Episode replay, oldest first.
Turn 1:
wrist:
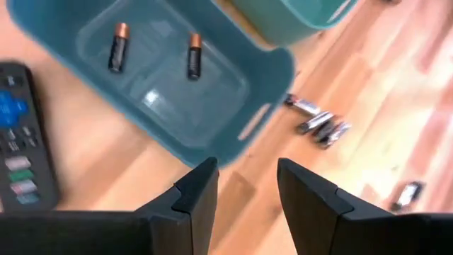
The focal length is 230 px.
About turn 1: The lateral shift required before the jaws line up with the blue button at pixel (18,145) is 18.8cm to the left.
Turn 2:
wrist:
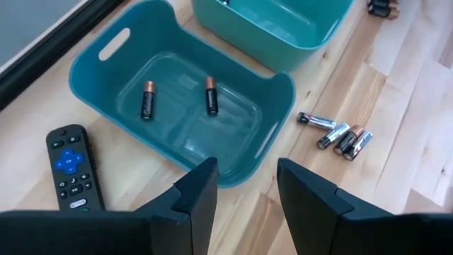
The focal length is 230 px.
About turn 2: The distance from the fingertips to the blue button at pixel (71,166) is 22.4cm.
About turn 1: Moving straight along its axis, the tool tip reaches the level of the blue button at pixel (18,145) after 7.9cm.
